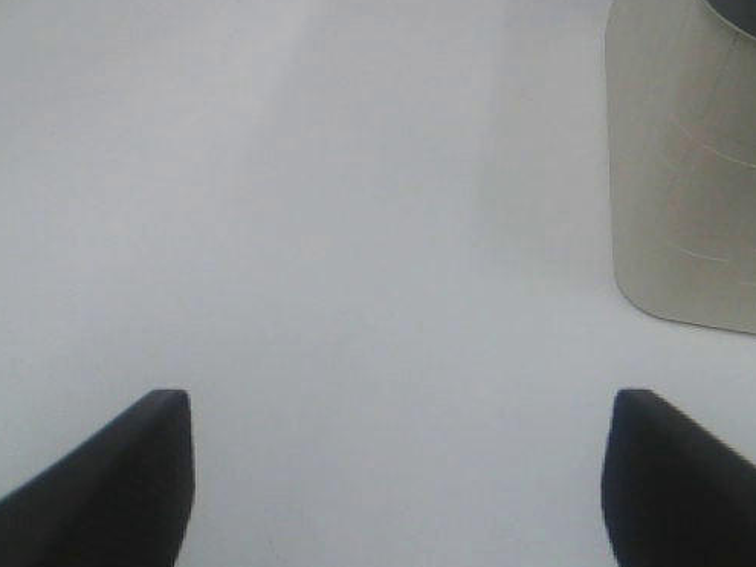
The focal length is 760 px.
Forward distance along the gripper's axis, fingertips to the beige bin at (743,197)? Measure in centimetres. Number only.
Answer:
23
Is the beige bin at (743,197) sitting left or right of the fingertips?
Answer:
right
